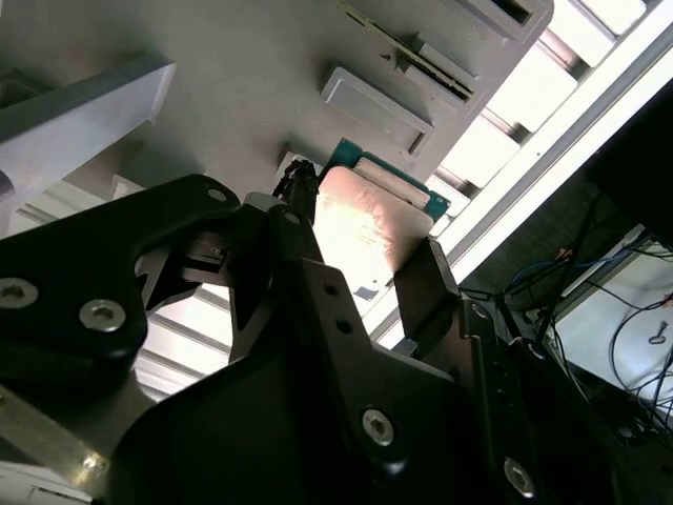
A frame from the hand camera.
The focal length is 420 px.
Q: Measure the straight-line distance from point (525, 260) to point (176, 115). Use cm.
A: ~126.6 cm
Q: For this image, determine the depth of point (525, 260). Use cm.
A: ~128.3 cm
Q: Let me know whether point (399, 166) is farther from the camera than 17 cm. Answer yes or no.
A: Yes
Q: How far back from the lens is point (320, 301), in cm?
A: ~8.5 cm
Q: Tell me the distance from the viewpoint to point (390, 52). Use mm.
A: ~197 mm
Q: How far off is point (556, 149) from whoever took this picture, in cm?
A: ~22.9 cm
